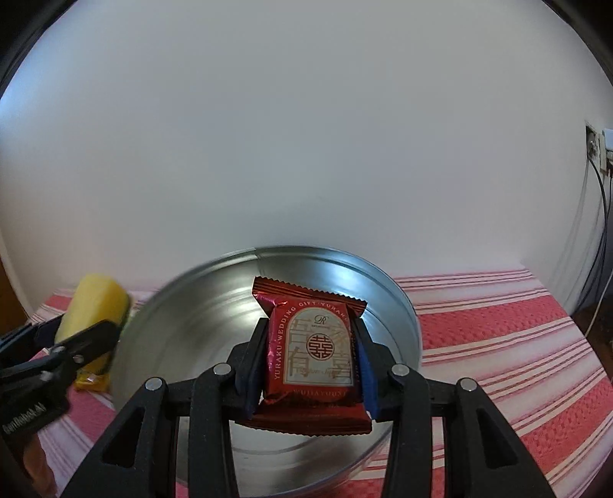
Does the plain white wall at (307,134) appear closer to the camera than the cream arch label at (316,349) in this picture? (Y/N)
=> N
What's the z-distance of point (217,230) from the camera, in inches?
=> 12.8 in from the camera.
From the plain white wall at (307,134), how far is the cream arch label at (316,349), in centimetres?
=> Just about 25.1 cm.
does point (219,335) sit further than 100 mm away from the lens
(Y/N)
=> Y
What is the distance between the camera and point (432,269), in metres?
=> Maybe 0.337 m.
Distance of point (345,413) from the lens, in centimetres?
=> Roughly 7.8 cm from the viewpoint.
